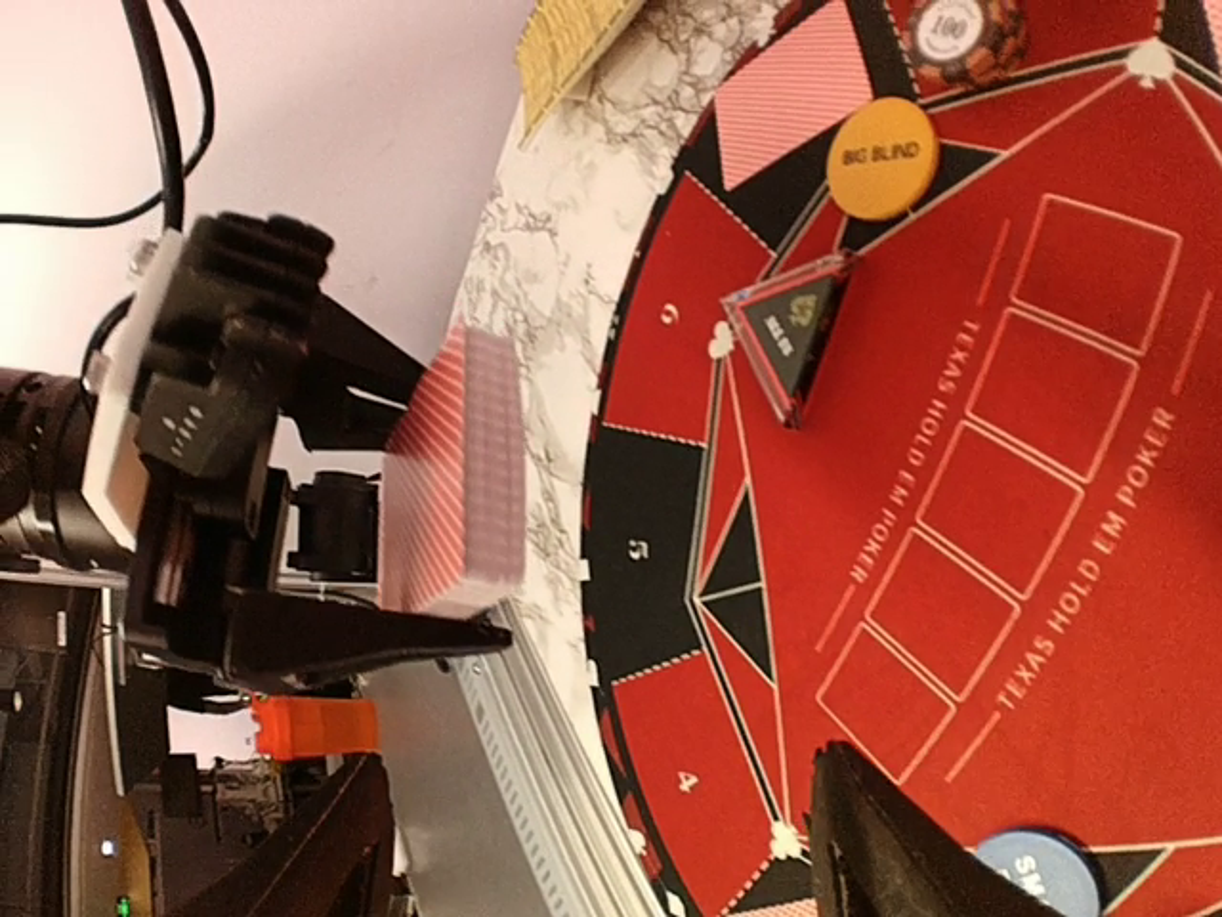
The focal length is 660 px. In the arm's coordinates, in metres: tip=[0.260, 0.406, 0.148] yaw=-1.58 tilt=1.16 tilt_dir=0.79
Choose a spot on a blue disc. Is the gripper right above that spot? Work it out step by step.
Blue disc: at (1037, 860)
Going straight down, the gripper lands at: (989, 683)
Offset right in the image ~ 0.019 m
Offset up in the image ~ -0.053 m
Image right, in the arm's axes = (cos(yaw), sin(yaw)) = (cos(-1.58), sin(-1.58)) = (-0.009, -1.000)
Image up, in the arm's axes = (-sin(yaw), cos(yaw)) = (1.000, -0.009)
Move = offset right * image right + offset up * image up = 0.019 * (-0.009, -1.000) + (-0.053) * (1.000, -0.009) = (-0.053, -0.019) m
Target = tip + move = (0.260, 0.406) + (-0.053, -0.019) = (0.207, 0.387) m
Distance to move = sqrt((-0.053)**2 + (-0.019)**2) = 0.056 m
Lined up (within 0.02 m)? 0.056 >= 0.02, so no
